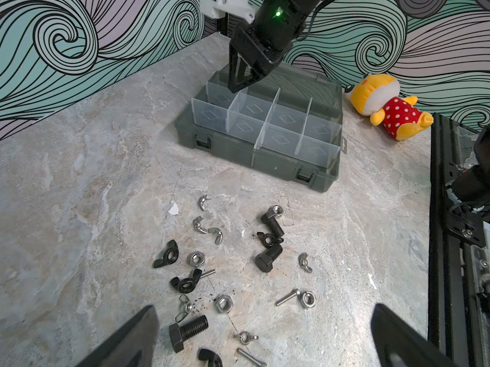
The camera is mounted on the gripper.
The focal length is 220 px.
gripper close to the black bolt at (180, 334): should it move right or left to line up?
left

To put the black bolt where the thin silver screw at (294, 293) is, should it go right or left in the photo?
right

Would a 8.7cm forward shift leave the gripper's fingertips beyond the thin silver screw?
no

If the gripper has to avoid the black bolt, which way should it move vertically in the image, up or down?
up

